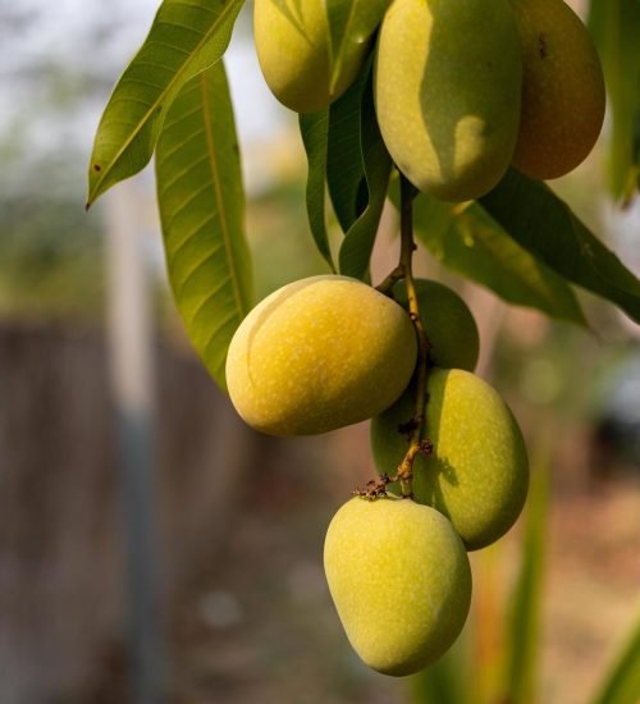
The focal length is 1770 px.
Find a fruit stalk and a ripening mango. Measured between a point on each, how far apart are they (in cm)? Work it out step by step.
Fruit stalk: at (421, 336), depth ≈ 86.5 cm
Ripening mango: at (319, 356), depth ≈ 82.8 cm
Gap across the image ≈ 5.1 cm
Depth gap = 86.5 - 82.8 = 3.7 cm
Straight-line distance = √(gap across the image² + depth gap²) = √(5.1² + 3.7²) = 6.3 cm
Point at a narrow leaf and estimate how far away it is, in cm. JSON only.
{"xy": [205, 215], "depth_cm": 103.3}
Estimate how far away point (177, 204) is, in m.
1.020
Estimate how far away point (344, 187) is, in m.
0.935
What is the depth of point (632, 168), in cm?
119.2
